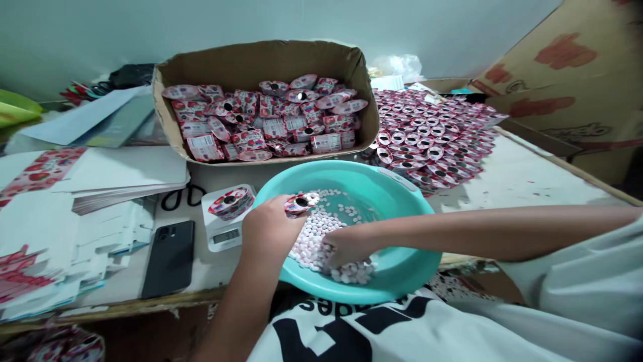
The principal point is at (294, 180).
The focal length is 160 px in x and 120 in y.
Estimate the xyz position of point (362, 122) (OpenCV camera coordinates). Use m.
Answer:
(0.199, -0.225, 0.463)

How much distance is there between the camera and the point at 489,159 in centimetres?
49.8

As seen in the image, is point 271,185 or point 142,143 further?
point 142,143

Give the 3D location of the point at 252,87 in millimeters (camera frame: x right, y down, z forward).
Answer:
(-130, -376, 484)

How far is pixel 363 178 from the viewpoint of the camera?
0.35 m

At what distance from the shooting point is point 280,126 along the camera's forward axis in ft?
1.53

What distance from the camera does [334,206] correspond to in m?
0.39

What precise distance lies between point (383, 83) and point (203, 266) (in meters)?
1.19

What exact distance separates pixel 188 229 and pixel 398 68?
126.1cm

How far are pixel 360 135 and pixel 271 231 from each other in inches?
17.96

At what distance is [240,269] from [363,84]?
1.863 ft

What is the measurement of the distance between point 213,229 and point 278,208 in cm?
20.8

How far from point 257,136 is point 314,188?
0.24 m

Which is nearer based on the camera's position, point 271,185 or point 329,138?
point 271,185

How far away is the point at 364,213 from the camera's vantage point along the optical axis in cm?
37.6

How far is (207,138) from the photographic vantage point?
0.41 m

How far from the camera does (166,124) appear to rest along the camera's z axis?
0.37m

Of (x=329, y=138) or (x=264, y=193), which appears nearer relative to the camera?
(x=264, y=193)

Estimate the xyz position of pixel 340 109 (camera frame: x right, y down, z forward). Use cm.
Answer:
(11.9, -24.4, 41.6)

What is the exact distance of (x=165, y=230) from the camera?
1.209 feet

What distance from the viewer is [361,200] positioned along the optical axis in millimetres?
398
